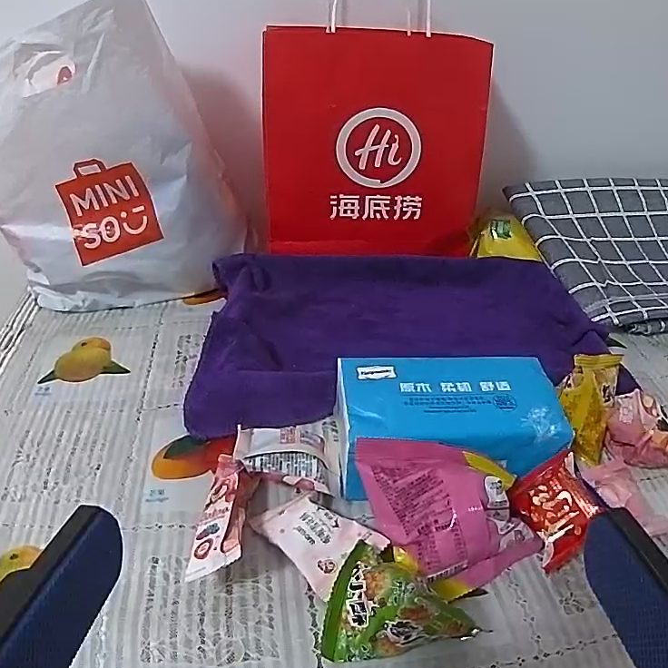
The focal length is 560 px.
farthest of the large pink bag at (x=432, y=513) and the white plastic bag at (x=92, y=177): The white plastic bag
depth of the red paper bag at (x=378, y=141): 20.6 inches
the large pink bag at (x=432, y=513)_width: 2.7 inches
